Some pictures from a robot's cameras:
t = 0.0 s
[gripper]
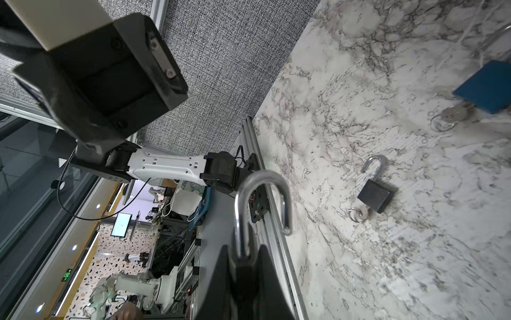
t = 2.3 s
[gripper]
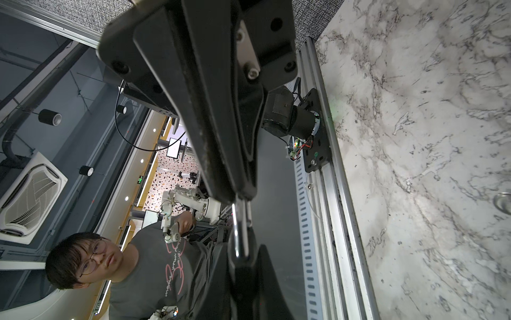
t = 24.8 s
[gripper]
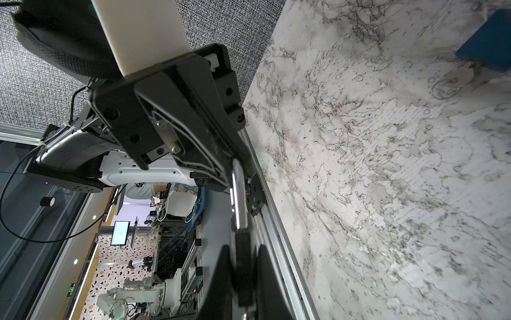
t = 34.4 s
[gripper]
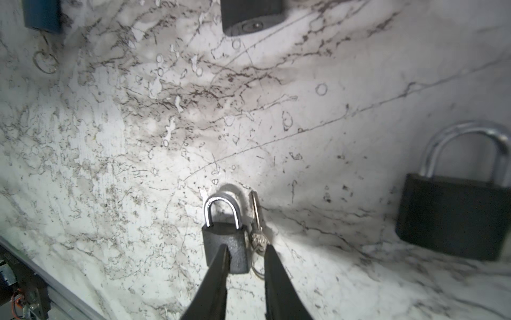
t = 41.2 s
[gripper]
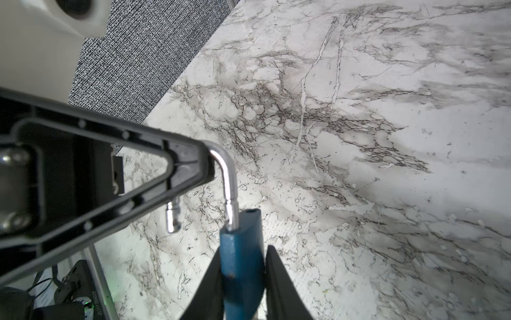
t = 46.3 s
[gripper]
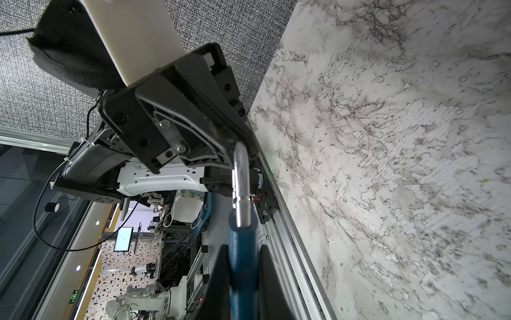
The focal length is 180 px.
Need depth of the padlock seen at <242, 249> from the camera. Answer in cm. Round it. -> 7
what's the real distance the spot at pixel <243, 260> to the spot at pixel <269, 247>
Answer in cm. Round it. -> 35
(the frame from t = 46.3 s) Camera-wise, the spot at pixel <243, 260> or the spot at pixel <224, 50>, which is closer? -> spot at pixel <243, 260>
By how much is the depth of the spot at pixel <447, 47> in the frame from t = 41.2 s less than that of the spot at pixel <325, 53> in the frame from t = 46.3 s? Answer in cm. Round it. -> 10
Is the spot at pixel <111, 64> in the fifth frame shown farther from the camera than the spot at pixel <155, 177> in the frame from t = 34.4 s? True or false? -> True.
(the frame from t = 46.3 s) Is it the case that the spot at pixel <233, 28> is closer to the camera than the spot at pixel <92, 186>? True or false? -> False.
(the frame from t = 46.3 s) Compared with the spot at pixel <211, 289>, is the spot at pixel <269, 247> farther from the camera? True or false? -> True.
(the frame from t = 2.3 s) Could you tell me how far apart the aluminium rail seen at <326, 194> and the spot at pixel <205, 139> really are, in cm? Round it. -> 34
